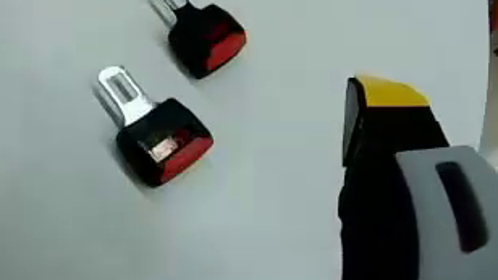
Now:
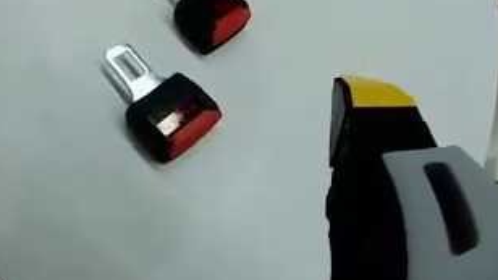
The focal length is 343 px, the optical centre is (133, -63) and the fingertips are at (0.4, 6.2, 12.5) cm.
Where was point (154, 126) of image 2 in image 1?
[146, 152]
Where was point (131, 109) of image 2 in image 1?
[123, 133]
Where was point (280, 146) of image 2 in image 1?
[272, 172]
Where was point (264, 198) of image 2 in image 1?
[254, 223]
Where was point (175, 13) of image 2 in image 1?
[170, 35]
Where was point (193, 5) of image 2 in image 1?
[188, 28]
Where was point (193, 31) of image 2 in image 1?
[187, 55]
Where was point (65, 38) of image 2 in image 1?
[57, 52]
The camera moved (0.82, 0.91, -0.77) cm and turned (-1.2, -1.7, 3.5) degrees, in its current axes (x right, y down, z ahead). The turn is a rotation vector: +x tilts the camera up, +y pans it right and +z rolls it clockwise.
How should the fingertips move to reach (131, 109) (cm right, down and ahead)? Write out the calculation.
Same point in image 1: (123, 133)
Lens distortion: too large to triangulate
Estimated depth ≈ 20.5 cm
Right of the camera ≈ -0.1 cm
Down from the camera ≈ 11.2 cm
From the fingertips = (right, down, depth) - fingertips = (-0.1, 11.2, 20.5) - (0.4, 6.2, 12.5) = (-0.5, 5.0, 8.0) cm
Between the fingers? no
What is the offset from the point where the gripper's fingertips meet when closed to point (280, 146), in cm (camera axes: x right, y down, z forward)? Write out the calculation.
Same point in image 1: (272, 172)
Lens distortion: too large to triangulate
Estimated depth ≈ 21.1 cm
Right of the camera ≈ 11.4 cm
Down from the camera ≈ 16.1 cm
From the fingertips = (right, down, depth) - fingertips = (11.4, 16.1, 21.1) - (0.4, 6.2, 12.5) = (11.0, 9.9, 8.6) cm
Between the fingers? no
